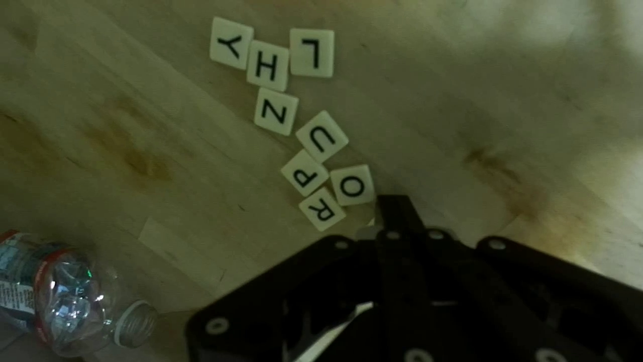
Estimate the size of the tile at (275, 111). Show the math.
Actual size ≈ 1.9 cm
Edges: (255, 106), (294, 117)
Size in pixels = √((294 - 255)² + (117 - 106)²) = 41 px
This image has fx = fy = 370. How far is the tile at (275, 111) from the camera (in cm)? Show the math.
Depth = focal length × actual size / size in pixels = 370 × 1.9 / 41 = 17.1 cm
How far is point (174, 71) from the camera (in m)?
0.18
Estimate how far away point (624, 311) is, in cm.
9.1
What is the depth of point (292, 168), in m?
0.18
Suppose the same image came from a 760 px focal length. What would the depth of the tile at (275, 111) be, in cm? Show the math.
Depth = focal length × actual size / size in pixels = 760 × 1.9 / 41 = 35.2 cm
